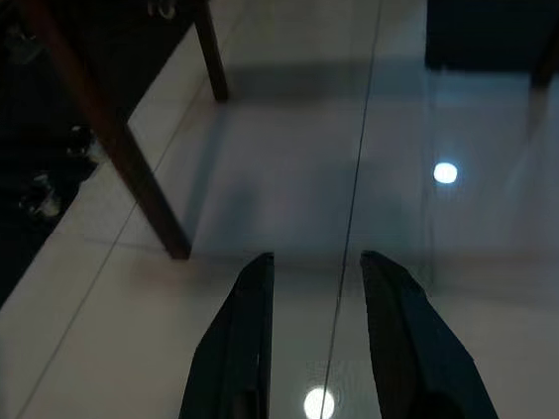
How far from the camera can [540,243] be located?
0.845 metres

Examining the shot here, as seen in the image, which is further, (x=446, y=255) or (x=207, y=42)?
(x=207, y=42)

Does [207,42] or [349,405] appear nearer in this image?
[349,405]

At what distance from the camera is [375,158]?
103.2cm

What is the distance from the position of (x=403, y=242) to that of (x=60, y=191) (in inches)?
33.36

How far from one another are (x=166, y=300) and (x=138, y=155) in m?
0.326

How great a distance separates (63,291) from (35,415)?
0.828 feet

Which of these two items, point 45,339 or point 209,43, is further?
point 209,43

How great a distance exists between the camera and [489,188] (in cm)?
93.4

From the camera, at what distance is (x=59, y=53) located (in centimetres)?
50.2

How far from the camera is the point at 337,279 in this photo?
2.731ft

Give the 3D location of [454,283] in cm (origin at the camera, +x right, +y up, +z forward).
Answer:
(34.9, -14.9, 80.8)

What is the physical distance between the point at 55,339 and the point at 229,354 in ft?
2.978

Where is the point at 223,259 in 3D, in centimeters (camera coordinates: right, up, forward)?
(-12.4, -11.0, 89.1)

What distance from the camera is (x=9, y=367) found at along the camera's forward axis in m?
0.793

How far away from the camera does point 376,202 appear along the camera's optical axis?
94.5 cm

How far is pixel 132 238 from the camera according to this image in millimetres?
961

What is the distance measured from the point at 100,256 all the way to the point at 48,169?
0.302 metres

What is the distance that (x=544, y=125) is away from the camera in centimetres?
103.7

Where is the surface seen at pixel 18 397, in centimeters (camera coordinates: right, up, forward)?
(-49.4, -35.6, 75.4)

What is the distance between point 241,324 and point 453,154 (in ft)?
3.428
